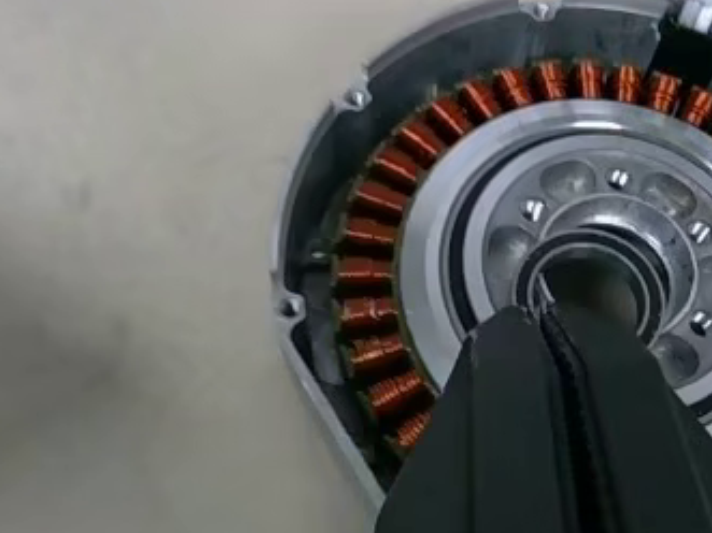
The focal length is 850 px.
What's the range from the camera to the motor housing @ column 614, row 295 in centimetres? Tell me briefly. I'd say 11.8cm.
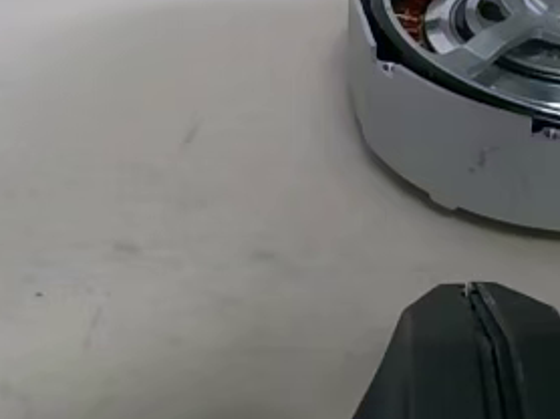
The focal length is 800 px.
What's the range from the camera to the spoked rotor @ column 556, row 7 in centimetres? Tell me briefly. I'd say 16.5cm.
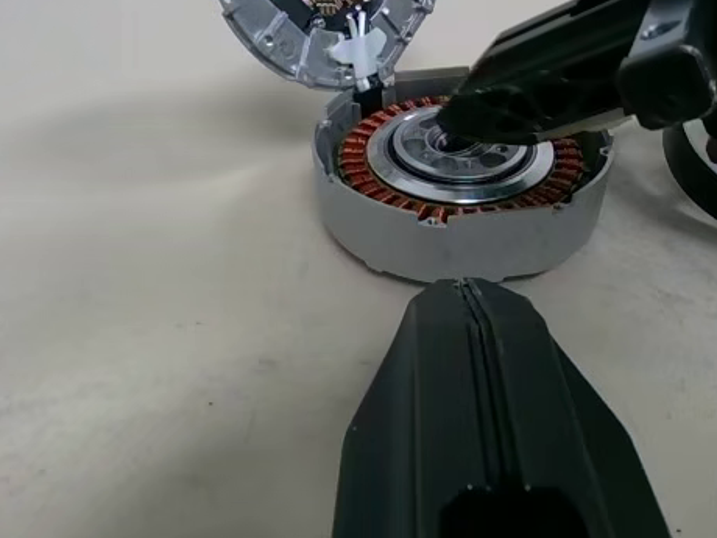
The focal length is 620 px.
What's the range from the camera to the motor housing @ column 455, row 181 in centimetres? Tell me briefly. I'd say 17.6cm.
